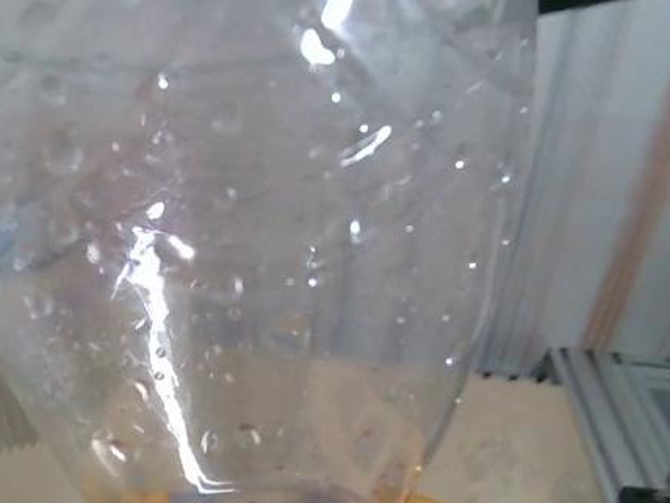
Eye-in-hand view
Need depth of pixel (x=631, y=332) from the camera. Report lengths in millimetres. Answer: 743 mm
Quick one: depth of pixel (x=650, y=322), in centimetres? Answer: 73.5 cm
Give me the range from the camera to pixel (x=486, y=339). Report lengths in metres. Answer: 0.761 m
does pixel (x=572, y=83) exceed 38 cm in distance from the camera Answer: Yes
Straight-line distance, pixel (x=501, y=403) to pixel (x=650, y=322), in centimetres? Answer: 21.1 cm
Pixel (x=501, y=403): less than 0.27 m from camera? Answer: No
